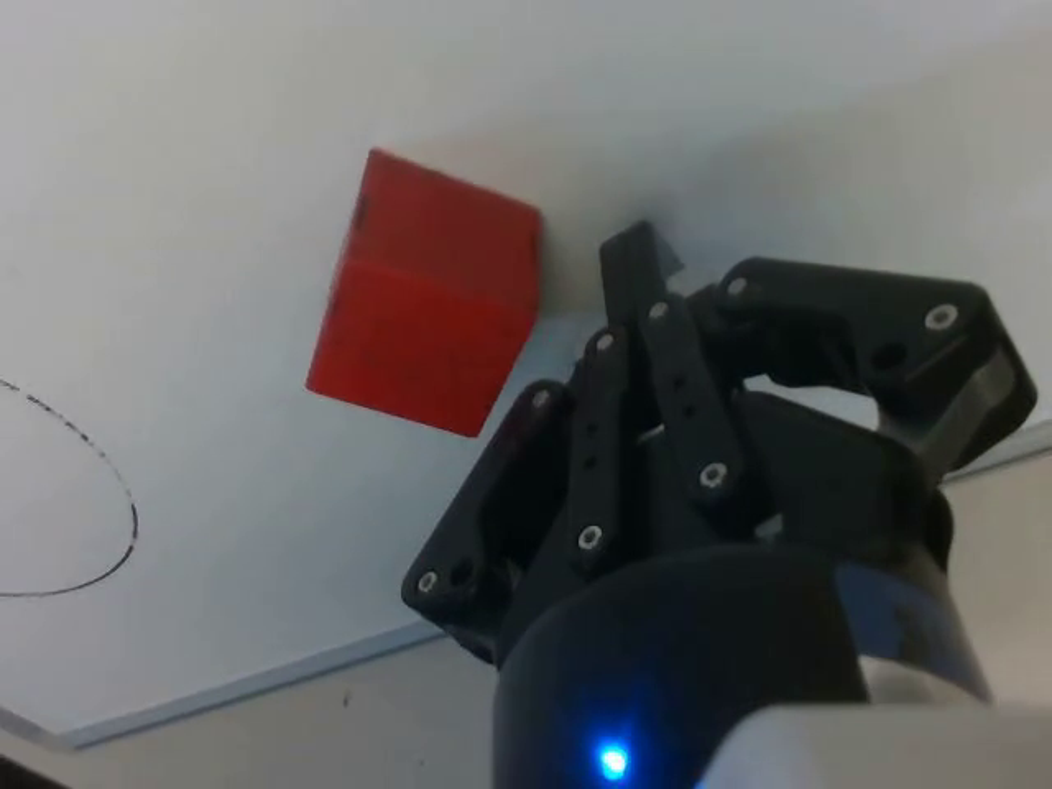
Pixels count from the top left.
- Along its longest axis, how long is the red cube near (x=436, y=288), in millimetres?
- The true length of the red cube near (x=436, y=288), not its pixel size, is 67 millimetres.
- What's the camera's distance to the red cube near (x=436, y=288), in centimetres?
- The distance from the camera to the red cube near (x=436, y=288) is 23.3 centimetres.
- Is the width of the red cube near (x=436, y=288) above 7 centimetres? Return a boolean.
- False
